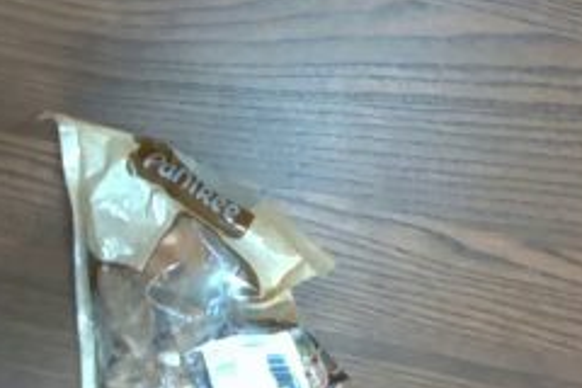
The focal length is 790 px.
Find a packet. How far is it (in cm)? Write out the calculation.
Position in the image: (214, 386)
Opposite edges: (77, 300), (305, 281)
Size in the image = √((305 - 77)² + (300 - 281)²) = 229 px
True size ≈ 12.0 cm
Distance = focal length × true size / size in the image = 790 × 12.0 / 229 = 41.4 cm
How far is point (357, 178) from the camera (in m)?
0.44
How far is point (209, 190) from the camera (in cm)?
41.2
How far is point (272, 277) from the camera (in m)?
0.40
